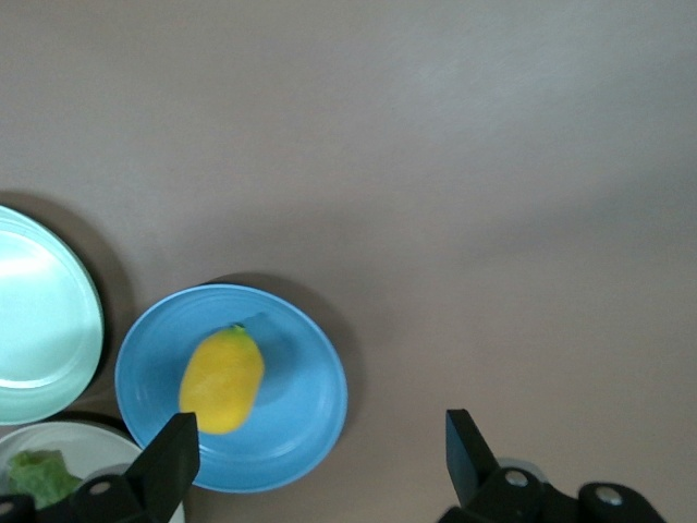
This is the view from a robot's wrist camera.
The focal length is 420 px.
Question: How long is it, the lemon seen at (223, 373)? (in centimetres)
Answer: My estimate is 8.3 centimetres.

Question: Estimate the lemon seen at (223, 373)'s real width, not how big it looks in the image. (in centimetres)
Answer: Looks like 5.7 centimetres.

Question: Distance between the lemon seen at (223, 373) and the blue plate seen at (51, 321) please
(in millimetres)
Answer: Roughly 171 millimetres in a straight line.

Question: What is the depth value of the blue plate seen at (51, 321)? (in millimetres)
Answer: About 357 millimetres.

